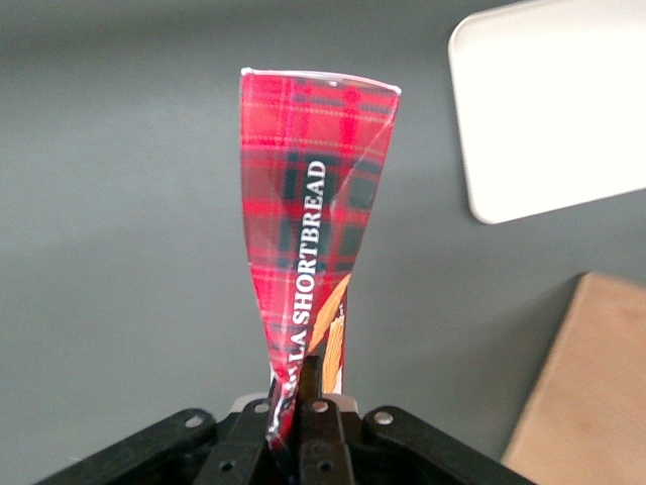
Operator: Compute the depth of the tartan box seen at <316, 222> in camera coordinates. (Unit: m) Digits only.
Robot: 0.107
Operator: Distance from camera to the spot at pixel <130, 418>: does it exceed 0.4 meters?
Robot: yes
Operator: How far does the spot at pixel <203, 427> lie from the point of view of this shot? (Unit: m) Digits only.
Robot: 0.107
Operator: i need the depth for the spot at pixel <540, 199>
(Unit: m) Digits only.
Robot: 0.547
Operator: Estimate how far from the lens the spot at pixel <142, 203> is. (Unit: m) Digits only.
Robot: 0.517
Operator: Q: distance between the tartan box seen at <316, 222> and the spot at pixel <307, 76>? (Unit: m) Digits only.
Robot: 0.038
